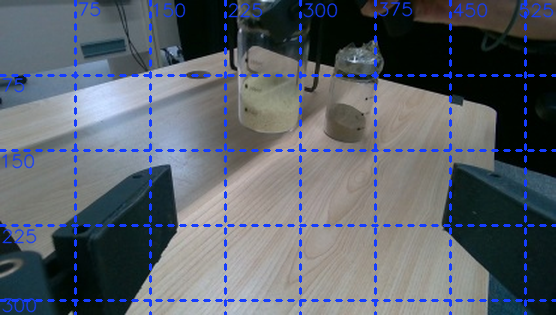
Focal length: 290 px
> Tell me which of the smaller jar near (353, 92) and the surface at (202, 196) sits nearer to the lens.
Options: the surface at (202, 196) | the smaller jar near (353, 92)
the surface at (202, 196)
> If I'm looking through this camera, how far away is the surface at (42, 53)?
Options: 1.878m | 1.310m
1.310m
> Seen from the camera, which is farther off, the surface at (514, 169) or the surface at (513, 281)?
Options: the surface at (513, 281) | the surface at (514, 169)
the surface at (514, 169)
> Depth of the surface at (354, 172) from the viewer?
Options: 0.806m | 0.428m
0.428m
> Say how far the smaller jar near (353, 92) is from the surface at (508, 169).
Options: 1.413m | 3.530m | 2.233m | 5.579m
1.413m
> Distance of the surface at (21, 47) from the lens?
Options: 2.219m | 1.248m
1.248m
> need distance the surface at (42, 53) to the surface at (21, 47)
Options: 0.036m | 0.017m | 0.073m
0.073m
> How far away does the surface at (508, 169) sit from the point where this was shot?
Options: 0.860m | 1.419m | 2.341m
1.419m
